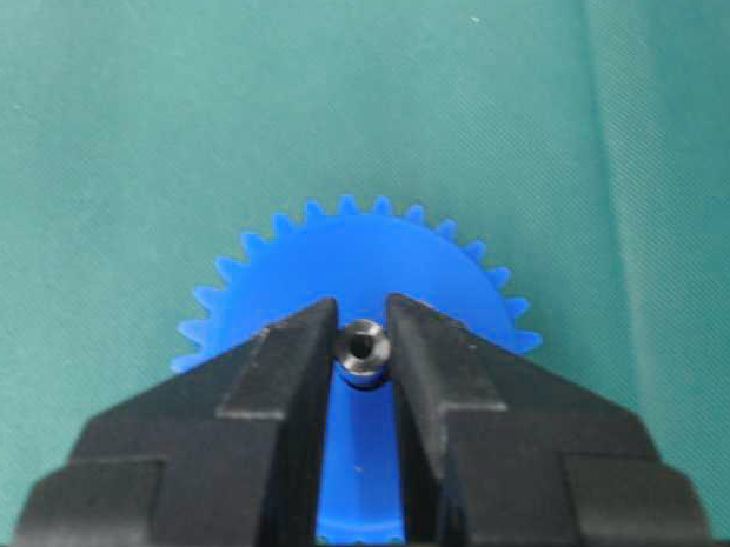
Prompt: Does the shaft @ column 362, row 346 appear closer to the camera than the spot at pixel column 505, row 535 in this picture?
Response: no

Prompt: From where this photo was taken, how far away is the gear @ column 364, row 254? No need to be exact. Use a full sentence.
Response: From the lens, the gear @ column 364, row 254 is about 0.18 m away.

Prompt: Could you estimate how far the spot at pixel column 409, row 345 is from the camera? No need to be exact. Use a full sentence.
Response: The distance between the lens and the spot at pixel column 409, row 345 is 0.13 m.

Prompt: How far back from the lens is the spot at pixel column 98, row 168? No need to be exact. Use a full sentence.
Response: The range from the camera to the spot at pixel column 98, row 168 is 0.21 m.

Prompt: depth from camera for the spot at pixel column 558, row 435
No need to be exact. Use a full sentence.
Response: The spot at pixel column 558, row 435 sits 0.09 m from the camera.

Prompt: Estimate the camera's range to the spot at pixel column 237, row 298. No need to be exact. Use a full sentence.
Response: The camera depth at the spot at pixel column 237, row 298 is 0.18 m.

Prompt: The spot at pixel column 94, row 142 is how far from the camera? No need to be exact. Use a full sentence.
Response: The depth of the spot at pixel column 94, row 142 is 0.21 m.

